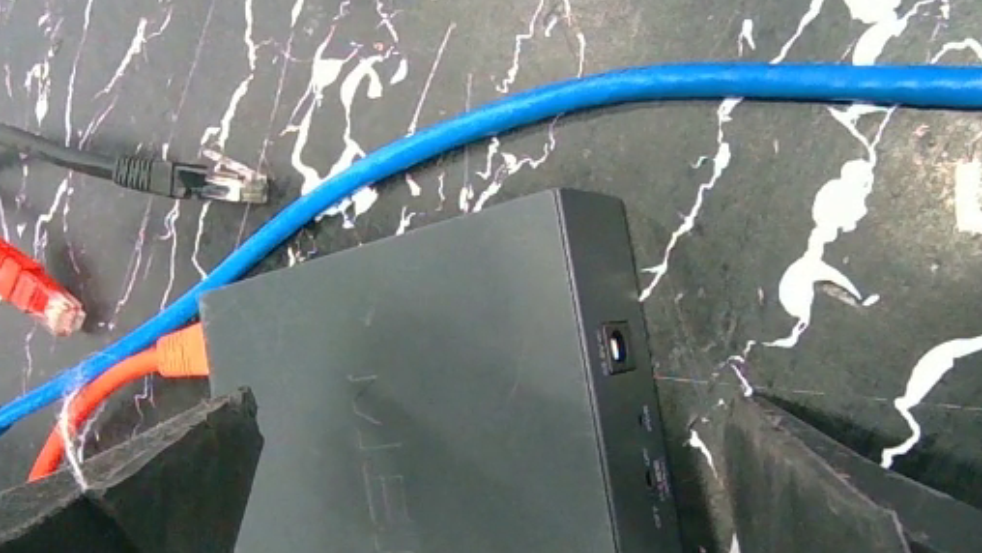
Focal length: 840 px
To line up with the red plug near [6, 267], the gripper must shift left.
Looking down the gripper's axis, the fingertips are behind the red plug near [6, 267] by 10.1 cm.
